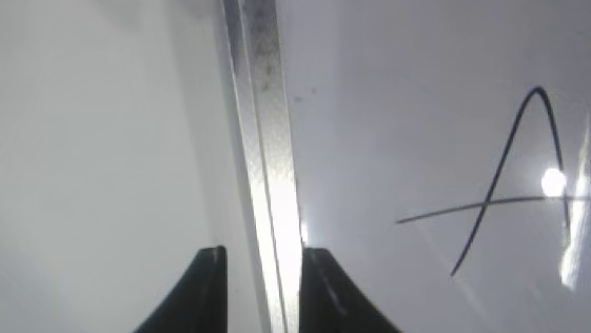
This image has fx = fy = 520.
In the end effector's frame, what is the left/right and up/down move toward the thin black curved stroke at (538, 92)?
Right: 4.0 inches and up: 1.0 inches.
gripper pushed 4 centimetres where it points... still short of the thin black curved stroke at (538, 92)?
Yes.
